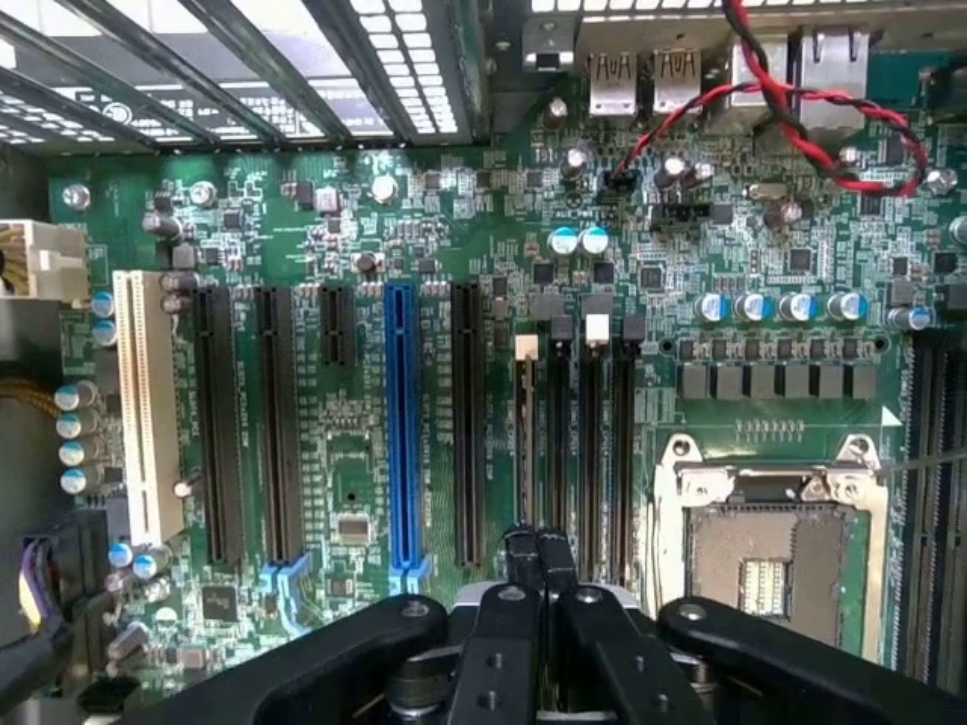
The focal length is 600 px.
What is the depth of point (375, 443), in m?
0.195
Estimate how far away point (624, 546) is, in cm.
19.2
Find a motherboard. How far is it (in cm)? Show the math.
Position in the image: (348, 363)
Edges: (62, 394), (912, 359)
Apparent span = √((912 − 62)² + (394 − 359)²) = 851 px
True span ≈ 26.9 cm
Distance from the camera = focal length × true span ÷ apparent span = 600 × 26.9 ÷ 851 = 19.0 cm
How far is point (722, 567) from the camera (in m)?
0.192
